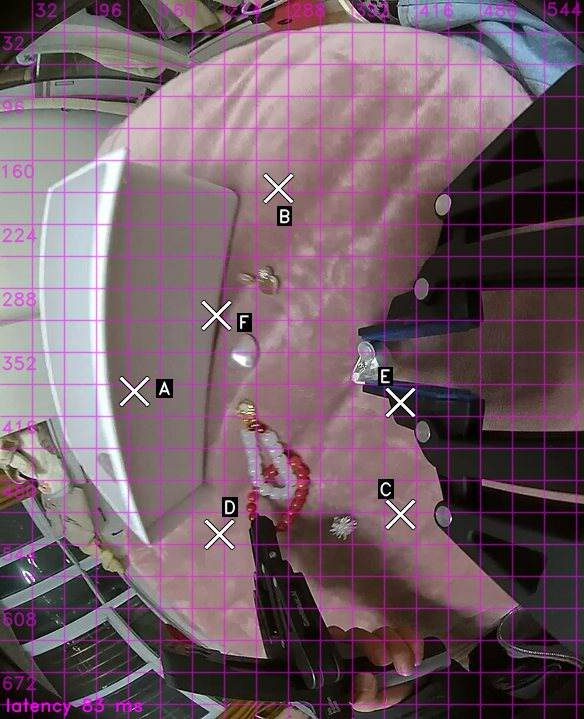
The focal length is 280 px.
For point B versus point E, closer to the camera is point E.
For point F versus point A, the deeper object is point F.
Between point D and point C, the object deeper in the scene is point D.
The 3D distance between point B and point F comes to 3.9 inches.
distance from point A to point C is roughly 7.4 inches
